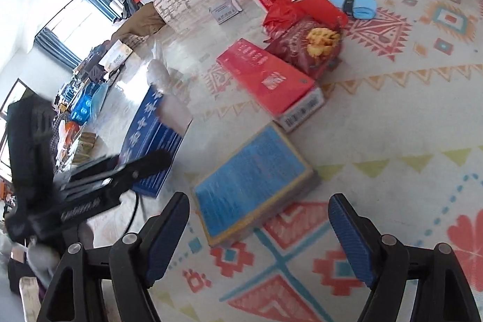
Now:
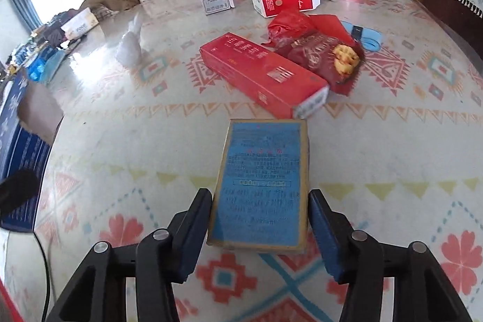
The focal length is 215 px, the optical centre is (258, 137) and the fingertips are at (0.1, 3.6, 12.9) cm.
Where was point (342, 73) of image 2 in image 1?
[317, 56]
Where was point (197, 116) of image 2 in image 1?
[213, 121]
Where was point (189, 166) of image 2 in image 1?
[207, 164]
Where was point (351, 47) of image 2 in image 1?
[328, 27]
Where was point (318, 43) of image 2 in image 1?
[296, 31]
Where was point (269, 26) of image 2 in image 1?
[265, 23]
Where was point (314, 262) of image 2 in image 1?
[302, 241]
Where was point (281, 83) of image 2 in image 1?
[272, 90]
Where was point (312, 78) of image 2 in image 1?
[300, 80]
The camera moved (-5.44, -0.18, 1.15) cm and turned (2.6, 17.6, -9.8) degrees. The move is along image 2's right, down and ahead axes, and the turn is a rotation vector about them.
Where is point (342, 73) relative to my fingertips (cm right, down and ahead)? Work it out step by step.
Match in image 1: (317, 56)
Lens distortion: small
Corrected for the turn = (317, 56) rotated by (-2.6, -17.6, 9.8) degrees = (261, 75)
Shift in x = 261 - 342 = -81 px
Pixels from centre = 261 - 258 = 3 px
Depth = (focal length * move right - pixels from centre * move ahead) / shift = (215 * (-5.44) - 3 * 1.15) / (-81) = (-1169.6 - 3.45) / (-81) = -1173.05 / (-81) = 14.5 cm
Right of the camera ~ 6.2 cm
Down from the camera ~ -4.7 cm
From the fingertips = (right, down, depth) - fingertips = (6.2, -4.7, 14.5) - (0.1, 3.6, 12.9) = (6.1, -8.3, 1.6) cm
Between the fingers? no
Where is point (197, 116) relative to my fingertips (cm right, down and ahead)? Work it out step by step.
Match in image 1: (213, 121)
Lens distortion: small
Corrected for the turn = (213, 121) rotated by (-2.6, -17.6, 9.8) degrees = (141, 115)
Shift in x = 141 - 197 = -56 px
Pixels from centre = 141 - 258 = -117 px
Depth = (focal length * move right - pixels from centre * move ahead) / shift = (215 * (-5.44) - (-117) * 1.15) / (-56) = (-1169.6 - (-134.55)) / (-56) = -1035.05 / (-56) = 18.5 cm
Right of the camera ~ -5.5 cm
Down from the camera ~ -1.9 cm
From the fingertips = (right, down, depth) - fingertips = (-5.5, -1.9, 18.5) - (0.1, 3.6, 12.9) = (-5.6, -5.5, 5.6) cm
Between the fingers? no
